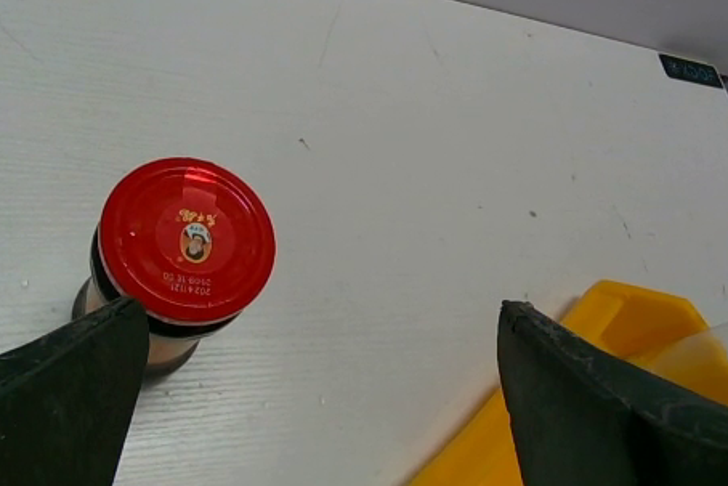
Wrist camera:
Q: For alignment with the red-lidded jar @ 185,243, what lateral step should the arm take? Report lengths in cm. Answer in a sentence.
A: The side offset from the fingertips to the red-lidded jar @ 185,243 works out to 5.3 cm to the left.
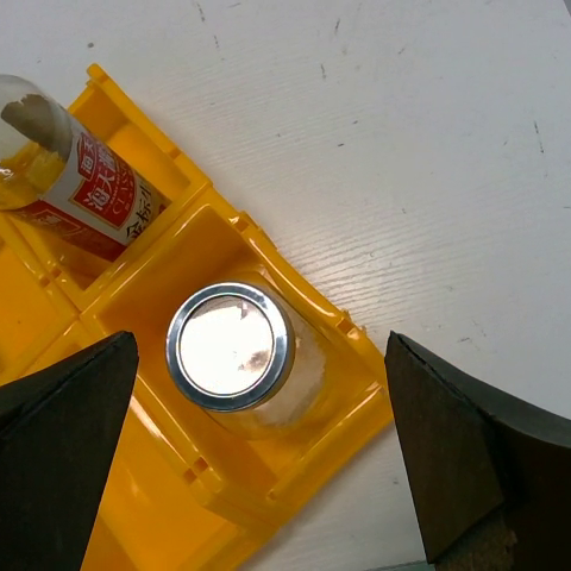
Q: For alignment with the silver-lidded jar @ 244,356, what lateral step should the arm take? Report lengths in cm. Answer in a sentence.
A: The side offset from the fingertips to the silver-lidded jar @ 244,356 works out to 1.2 cm to the left.
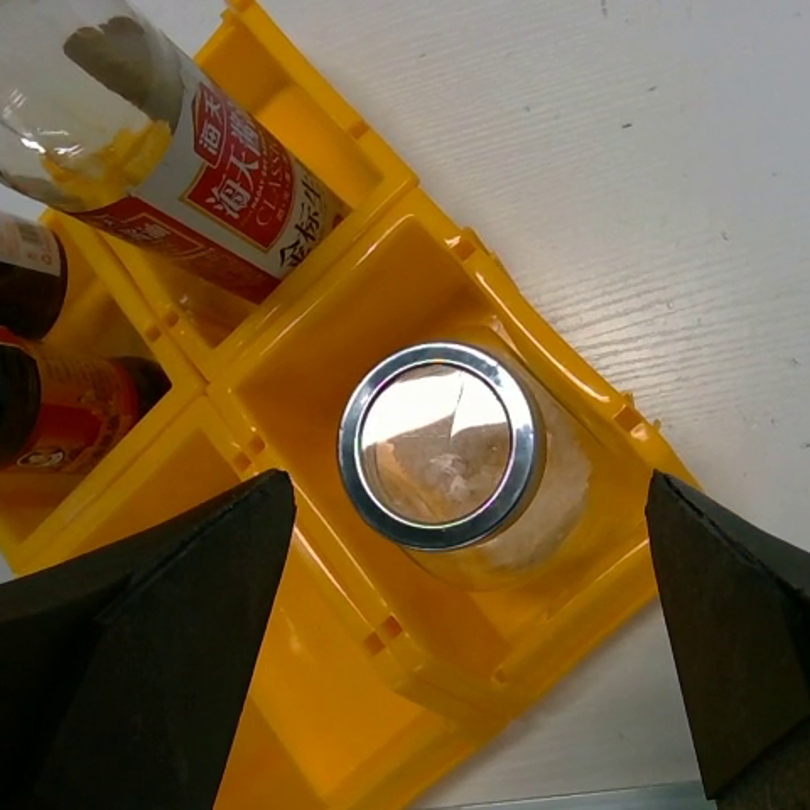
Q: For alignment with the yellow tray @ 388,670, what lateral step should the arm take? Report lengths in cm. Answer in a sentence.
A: The side offset from the fingertips to the yellow tray @ 388,670 works out to 3.2 cm to the left.
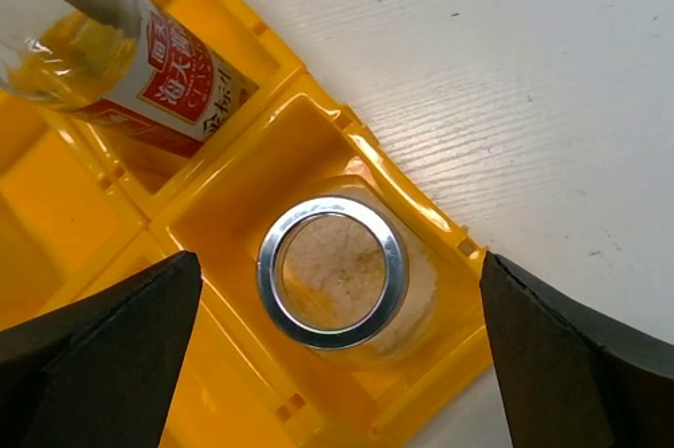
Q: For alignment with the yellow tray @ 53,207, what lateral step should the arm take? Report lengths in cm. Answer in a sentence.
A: The side offset from the fingertips to the yellow tray @ 53,207 works out to 22.0 cm to the left.
